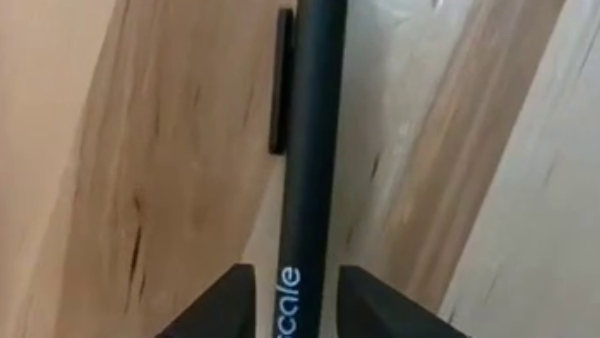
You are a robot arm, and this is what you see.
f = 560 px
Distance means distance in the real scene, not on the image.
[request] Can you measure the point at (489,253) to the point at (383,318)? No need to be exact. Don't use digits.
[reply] two inches
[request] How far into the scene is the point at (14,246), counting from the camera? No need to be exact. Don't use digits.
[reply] five inches
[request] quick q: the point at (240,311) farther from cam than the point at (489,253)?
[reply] no
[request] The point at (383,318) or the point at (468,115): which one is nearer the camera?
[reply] the point at (383,318)
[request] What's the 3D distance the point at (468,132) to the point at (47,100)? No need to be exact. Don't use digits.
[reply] four inches
